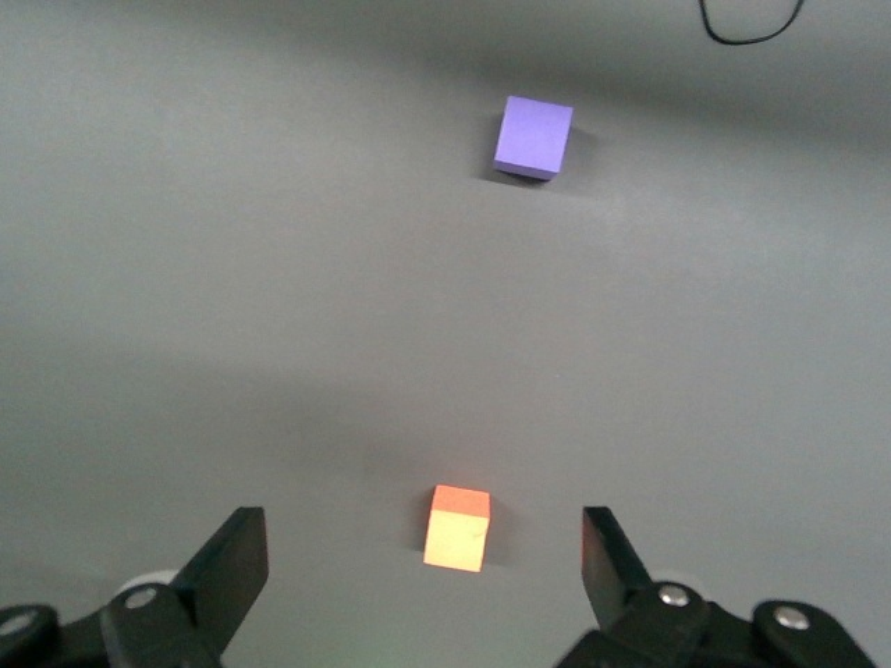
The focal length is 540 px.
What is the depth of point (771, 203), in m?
0.549
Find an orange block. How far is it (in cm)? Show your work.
Position in the image: (460, 514)
Endpoints: (451, 566), (464, 488)
Size in pixels = √((464 - 451)² + (566 - 488)²) = 79 px
Actual size ≈ 8.3 cm
Depth = focal length × actual size / size in pixels = 540 × 8.3 / 79 = 56.7 cm
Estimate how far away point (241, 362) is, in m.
0.611
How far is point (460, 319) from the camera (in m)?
0.587
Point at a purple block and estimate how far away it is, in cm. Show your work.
Position in the image: (533, 135)
Endpoints: (500, 131), (564, 145)
Size in pixels = √((564 - 500)² + (145 - 131)²) = 66 px
Actual size ≈ 6.1 cm
Depth = focal length × actual size / size in pixels = 540 × 6.1 / 66 = 49.9 cm
